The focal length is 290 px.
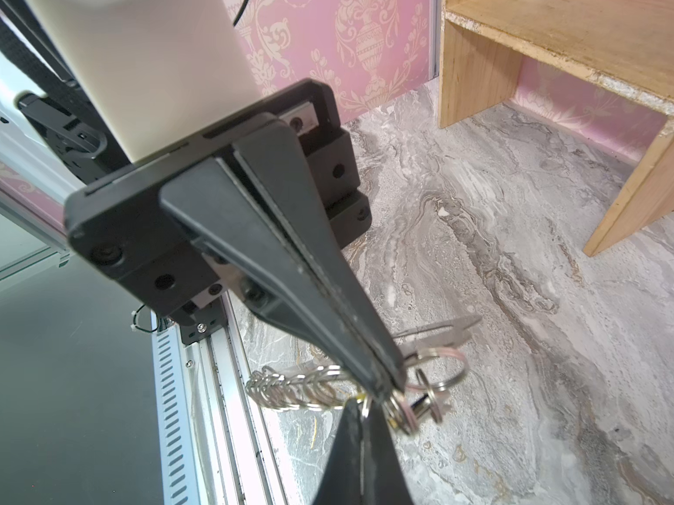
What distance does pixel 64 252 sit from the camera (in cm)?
69.5

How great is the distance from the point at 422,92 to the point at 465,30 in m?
0.240

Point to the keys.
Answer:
(420, 401)

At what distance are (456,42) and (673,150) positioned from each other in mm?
388

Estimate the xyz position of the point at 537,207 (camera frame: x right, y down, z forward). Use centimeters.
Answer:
(33.9, -7.1, 46.8)

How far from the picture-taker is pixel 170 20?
0.297 ft

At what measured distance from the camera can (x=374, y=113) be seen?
742mm

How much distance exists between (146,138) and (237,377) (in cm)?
39.6

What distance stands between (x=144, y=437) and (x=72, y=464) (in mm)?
95

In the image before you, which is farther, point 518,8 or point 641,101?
point 518,8

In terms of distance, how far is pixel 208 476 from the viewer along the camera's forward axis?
0.372 meters

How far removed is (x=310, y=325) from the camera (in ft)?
0.249

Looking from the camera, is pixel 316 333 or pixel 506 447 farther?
pixel 506 447

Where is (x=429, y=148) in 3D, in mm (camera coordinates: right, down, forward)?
(202, -212, 617)

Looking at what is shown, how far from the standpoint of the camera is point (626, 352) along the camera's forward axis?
1.069 ft

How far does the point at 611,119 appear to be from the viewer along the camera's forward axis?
0.495 meters

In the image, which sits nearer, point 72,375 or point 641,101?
point 641,101

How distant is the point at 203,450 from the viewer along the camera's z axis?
389mm
